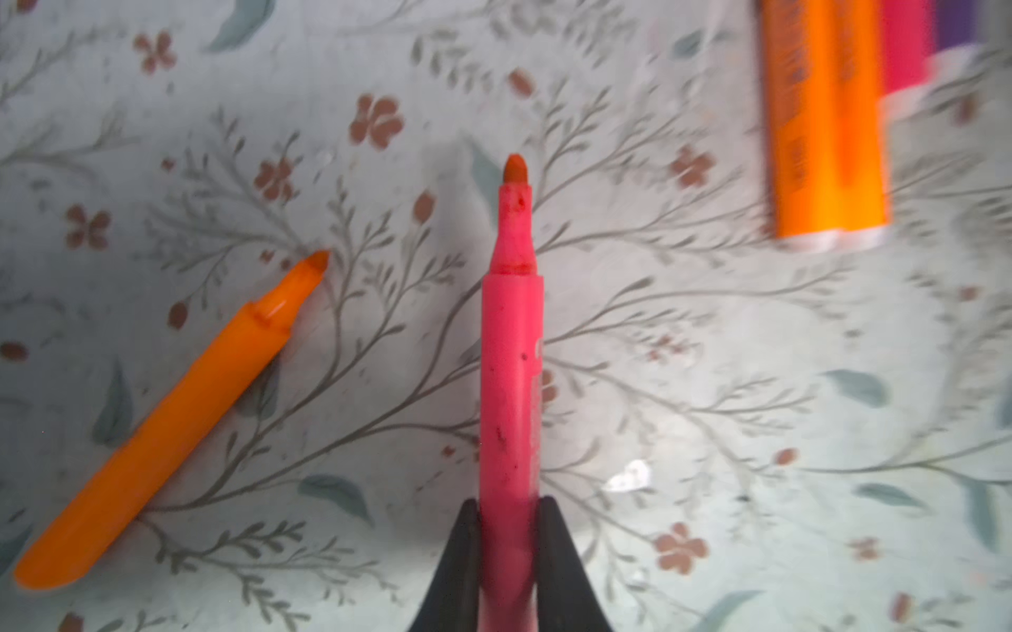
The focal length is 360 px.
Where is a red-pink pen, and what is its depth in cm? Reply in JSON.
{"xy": [511, 286], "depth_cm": 8.0}
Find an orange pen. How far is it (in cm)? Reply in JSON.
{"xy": [138, 468], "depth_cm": 10.0}
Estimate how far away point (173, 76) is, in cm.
10.9
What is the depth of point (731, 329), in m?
0.12
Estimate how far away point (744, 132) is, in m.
0.12
